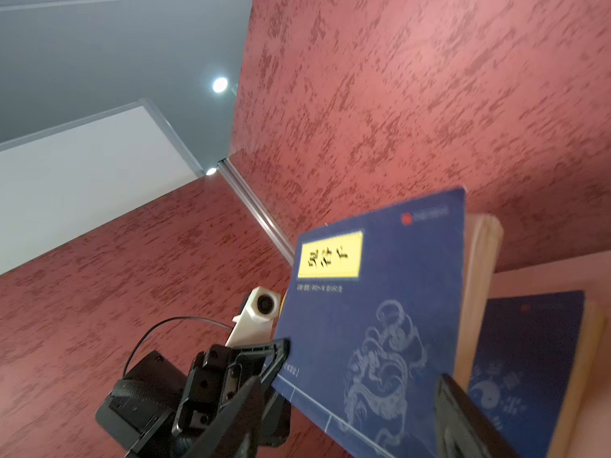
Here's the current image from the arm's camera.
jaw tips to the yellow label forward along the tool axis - 0.12 m
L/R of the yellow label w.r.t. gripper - left
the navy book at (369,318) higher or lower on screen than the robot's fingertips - higher
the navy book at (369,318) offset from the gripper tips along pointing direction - 0.06 m
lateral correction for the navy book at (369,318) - right
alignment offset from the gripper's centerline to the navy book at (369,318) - right 0.01 m / down 0.02 m
